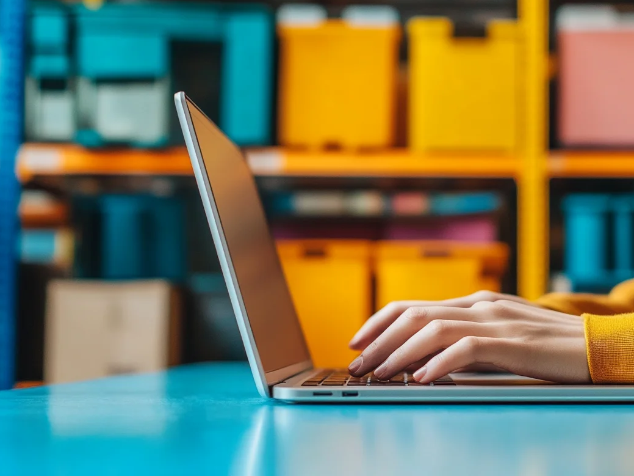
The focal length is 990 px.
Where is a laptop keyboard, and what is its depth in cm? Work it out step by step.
Location: (370, 380)
Opposite edges: (304, 382), (453, 382)
Size in the image = 453 - 304 = 149 px
Real size: about 8.0 cm
Distance from the camera = focal length * real size / size in the image = 990 * 8.0 / 149 = 53.2 cm
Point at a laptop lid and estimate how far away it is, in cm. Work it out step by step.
Location: (243, 250)
Opposite edges: (182, 92), (286, 378)
Size in the image = sqrt((286 - 182)^2 + (378 - 92)^2) = 304 px
Real size: about 16.3 cm
Distance from the camera = focal length * real size / size in the image = 990 * 16.3 / 304 = 53.1 cm
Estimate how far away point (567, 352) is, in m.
0.50
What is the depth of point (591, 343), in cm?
50.1
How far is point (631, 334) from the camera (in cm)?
50.1
